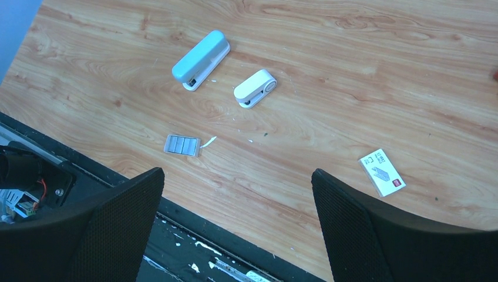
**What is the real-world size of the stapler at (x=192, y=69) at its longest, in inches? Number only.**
3.9

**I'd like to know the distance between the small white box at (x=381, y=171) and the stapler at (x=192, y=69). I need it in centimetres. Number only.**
30.7

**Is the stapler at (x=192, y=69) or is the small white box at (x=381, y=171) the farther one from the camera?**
stapler

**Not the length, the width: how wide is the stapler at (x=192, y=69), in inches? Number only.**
1.8

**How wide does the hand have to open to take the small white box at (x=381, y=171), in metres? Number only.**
0.033

